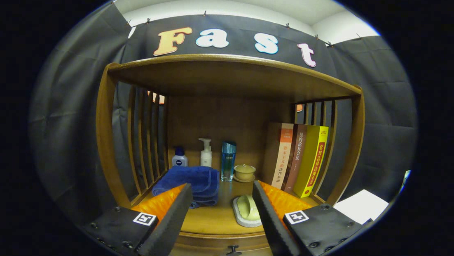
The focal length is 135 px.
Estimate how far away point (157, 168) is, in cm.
43.4
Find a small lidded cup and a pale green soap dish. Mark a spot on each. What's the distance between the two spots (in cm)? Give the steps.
Small lidded cup: pixel (244, 171), depth ≈ 46.4 cm
Pale green soap dish: pixel (247, 211), depth ≈ 26.3 cm
Offset in the image plane ≈ 5.4 cm
Depth offset = 46.4 − 26.3 = 20.1 cm
Total distance = √(offset in the image plane² + depth offset²) = √(5.4² + 20.1²) = 20.8 cm
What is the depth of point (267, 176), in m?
0.447
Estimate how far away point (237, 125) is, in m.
0.528
